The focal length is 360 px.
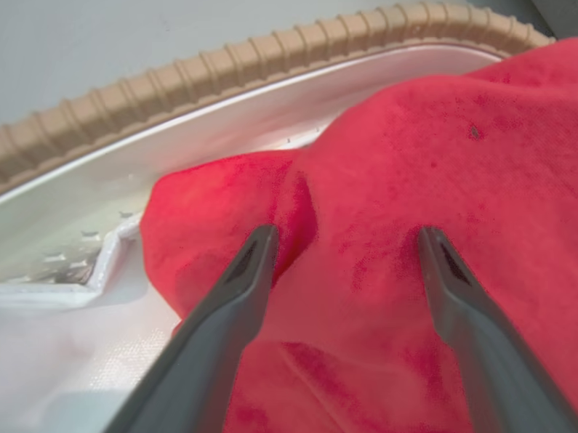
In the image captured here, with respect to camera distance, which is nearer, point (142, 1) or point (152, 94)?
point (152, 94)

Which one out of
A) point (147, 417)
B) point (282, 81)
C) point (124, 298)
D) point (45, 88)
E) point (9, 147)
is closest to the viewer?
point (147, 417)

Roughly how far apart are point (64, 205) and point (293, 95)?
0.07m

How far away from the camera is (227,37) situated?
0.27 metres

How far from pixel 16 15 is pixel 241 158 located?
0.776ft

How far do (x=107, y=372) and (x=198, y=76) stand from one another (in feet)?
0.43

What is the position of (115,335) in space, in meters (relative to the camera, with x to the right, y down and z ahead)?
(-0.072, 0.050, 0.158)

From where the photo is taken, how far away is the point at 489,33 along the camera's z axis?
0.11 metres

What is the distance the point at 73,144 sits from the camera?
0.308 feet

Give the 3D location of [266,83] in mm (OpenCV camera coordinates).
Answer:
(-6, -39, 106)

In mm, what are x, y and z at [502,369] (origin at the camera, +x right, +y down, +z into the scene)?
(38, 27, 58)

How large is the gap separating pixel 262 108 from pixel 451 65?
2.70 inches

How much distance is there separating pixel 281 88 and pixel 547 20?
0.871 feet

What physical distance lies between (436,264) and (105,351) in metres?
0.14

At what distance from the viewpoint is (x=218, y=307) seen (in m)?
0.08

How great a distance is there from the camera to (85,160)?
0.320 feet

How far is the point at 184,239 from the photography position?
12.2 cm

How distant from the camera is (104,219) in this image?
0.12 m

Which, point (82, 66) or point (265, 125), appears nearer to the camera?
point (265, 125)

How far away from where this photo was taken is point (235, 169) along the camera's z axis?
121mm

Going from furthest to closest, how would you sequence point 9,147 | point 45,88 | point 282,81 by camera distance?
point 45,88 → point 282,81 → point 9,147

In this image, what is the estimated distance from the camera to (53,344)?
14.1 cm

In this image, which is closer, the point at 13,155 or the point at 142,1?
the point at 13,155
